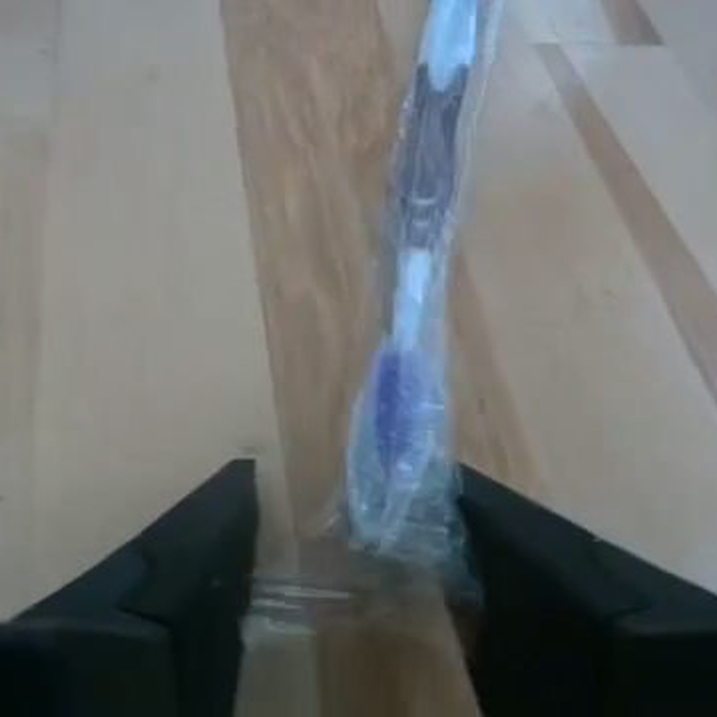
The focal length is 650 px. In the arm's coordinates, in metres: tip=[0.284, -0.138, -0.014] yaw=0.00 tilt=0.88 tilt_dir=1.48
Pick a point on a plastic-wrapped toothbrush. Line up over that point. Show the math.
Plastic-wrapped toothbrush: at (415, 317)
Spot straight below the gripper: (348, 476)
Gap right in the picture ~ 0.016 m
Gap up in the picture ~ 0.036 m
Picture right, in the arm's axes = (cos(yaw), sin(yaw)) = (cos(0.00), sin(0.00)) = (1.000, 0.000)
Picture up, in the arm's axes = (-sin(yaw), cos(yaw)) = (0.000, 1.000)
Move = gap right * picture right + gap up * picture up = 0.016 * (1.000, 0.000) + 0.036 * (0.000, 1.000) = (0.016, 0.036) m
Goal = tip + move = (0.284, -0.138) + (0.016, 0.036) = (0.300, -0.102) m
Distance to move = sqrt(0.016**2 + 0.036**2) = 0.039 m
Lined up already (within 0.02 m)? 0.039 >= 0.02, so no
